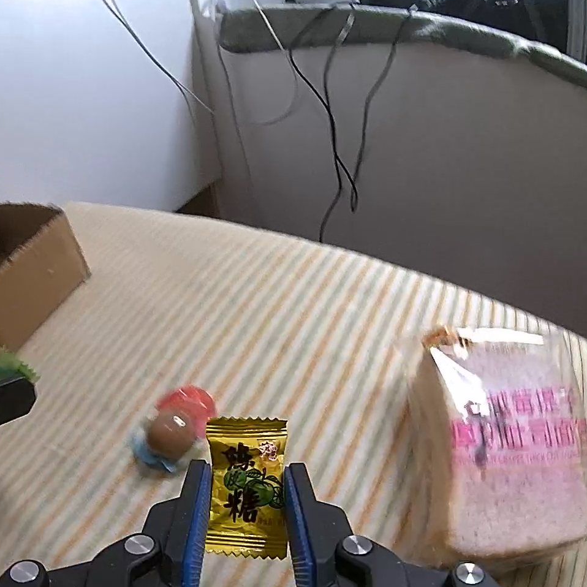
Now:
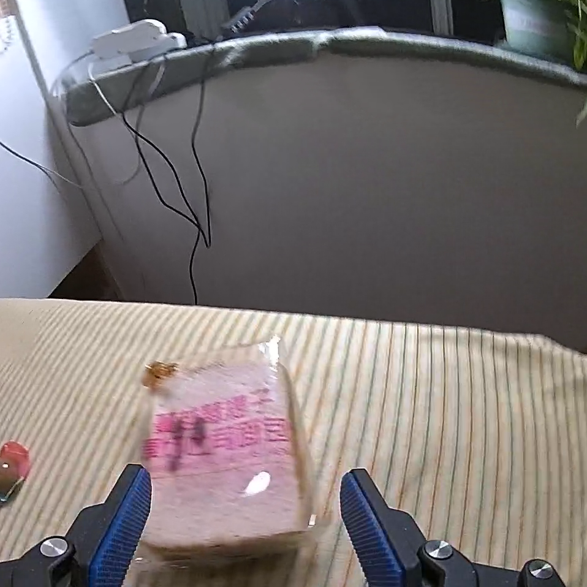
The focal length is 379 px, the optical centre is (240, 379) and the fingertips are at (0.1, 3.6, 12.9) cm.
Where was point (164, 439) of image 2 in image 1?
[472, 423]
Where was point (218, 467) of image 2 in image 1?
[527, 465]
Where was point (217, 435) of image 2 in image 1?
[532, 429]
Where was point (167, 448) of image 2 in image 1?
[475, 436]
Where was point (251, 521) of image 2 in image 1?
[557, 525]
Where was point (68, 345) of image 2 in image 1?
[258, 276]
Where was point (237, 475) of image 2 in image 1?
[543, 476]
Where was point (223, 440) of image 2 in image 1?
[538, 435]
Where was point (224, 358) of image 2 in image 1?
[507, 344]
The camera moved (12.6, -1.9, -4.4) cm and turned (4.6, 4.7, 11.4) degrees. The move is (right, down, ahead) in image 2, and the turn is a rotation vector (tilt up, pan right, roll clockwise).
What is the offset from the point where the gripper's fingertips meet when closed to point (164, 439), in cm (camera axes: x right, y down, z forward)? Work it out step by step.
In image 1: (472, 423)
Lens distortion: too large to triangulate
Estimated depth ≈ 18.4 cm
Right of the camera = (x − centre x) × depth ÷ focal length = (164 − 240) × 18.4 ÷ 379 = -3.7 cm
Down from the camera = (y − centre y) × depth ÷ focal length = (439 − 379) × 18.4 ÷ 379 = 2.9 cm
Offset = (right, down, depth) − fingertips = (-3.7, 2.9, 18.4) − (0.1, 3.6, 12.9) = (-3.8, -0.7, 5.5) cm
If I closed now, would that point be between the fingertips? no
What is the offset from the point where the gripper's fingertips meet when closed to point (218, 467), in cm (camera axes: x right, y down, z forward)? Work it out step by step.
In image 1: (527, 465)
Lens distortion: too large to triangulate
Estimated depth ≈ 16.6 cm
Right of the camera = (x − centre x) × depth ÷ focal length = (218 − 240) × 16.6 ÷ 379 = -1.0 cm
Down from the camera = (y − centre y) × depth ÷ focal length = (467 − 379) × 16.6 ÷ 379 = 3.9 cm
Offset = (right, down, depth) − fingertips = (-1.0, 3.9, 16.6) − (0.1, 3.6, 12.9) = (-1.1, 0.3, 3.7) cm
If I closed now, would that point be between the fingertips? no
